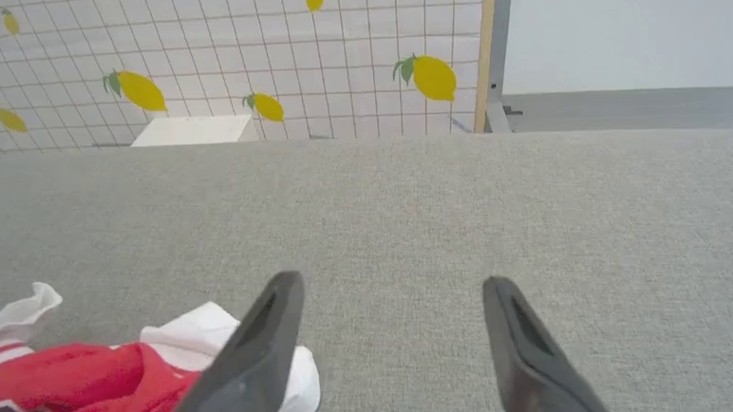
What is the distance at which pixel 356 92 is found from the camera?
3.083ft

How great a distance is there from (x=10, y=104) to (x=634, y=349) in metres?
1.245

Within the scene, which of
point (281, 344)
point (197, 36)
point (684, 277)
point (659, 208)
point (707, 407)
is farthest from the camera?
point (197, 36)

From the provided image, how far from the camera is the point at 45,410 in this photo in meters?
0.182

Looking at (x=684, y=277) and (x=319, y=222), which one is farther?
(x=319, y=222)

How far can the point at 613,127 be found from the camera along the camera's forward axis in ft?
3.643

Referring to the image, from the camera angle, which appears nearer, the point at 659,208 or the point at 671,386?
the point at 671,386

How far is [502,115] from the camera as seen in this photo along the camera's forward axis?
105.0 centimetres

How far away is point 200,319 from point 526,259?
7.83 inches

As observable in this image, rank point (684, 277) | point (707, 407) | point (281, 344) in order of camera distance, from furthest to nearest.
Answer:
point (684, 277) > point (707, 407) > point (281, 344)

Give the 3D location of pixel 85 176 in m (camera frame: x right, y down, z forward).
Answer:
(-0.255, -0.027, 0.428)

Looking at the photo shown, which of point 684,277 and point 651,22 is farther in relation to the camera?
point 651,22

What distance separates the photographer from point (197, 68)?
94.0 cm

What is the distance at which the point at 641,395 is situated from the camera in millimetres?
216

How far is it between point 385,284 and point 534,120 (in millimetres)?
964

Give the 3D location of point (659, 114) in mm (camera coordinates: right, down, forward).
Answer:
(683, -213, 1088)

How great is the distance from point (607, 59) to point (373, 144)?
2.753 ft

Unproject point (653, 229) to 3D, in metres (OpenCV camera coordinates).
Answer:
(0.192, 0.016, 0.307)

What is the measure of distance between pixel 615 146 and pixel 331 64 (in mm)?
617

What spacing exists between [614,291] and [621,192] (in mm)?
108

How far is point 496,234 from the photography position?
31.2cm

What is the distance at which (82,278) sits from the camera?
0.310m

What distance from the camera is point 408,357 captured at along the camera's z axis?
24.1cm
